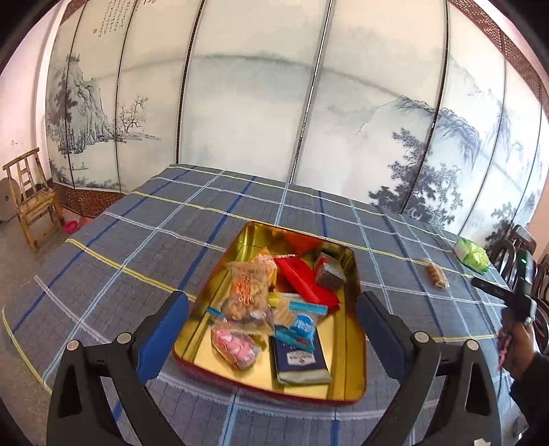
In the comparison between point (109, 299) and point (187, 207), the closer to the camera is point (109, 299).
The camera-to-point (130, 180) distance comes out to 96.0 cm.
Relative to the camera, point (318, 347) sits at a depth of 20.5 cm.
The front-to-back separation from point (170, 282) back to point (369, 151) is 43.6 cm.
